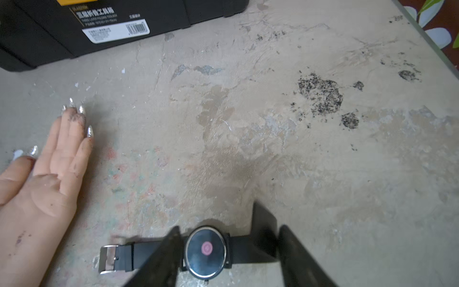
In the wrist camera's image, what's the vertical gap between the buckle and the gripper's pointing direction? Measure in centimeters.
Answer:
Down 8.0 cm.
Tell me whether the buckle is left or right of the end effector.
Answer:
Left.
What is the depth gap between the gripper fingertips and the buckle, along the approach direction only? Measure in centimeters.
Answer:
3.3 cm.
